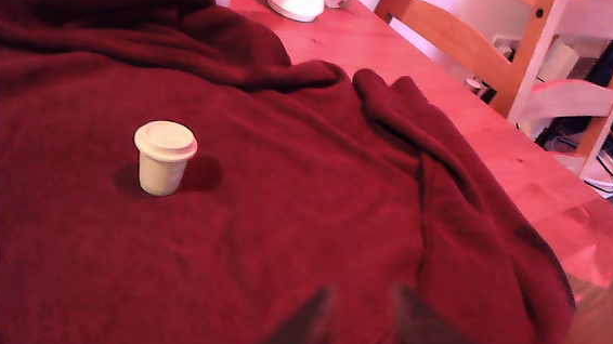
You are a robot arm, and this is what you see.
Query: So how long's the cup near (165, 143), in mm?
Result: 47 mm or so.
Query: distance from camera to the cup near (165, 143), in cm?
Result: About 29.7 cm.
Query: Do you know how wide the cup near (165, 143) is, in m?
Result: Around 0.032 m across.
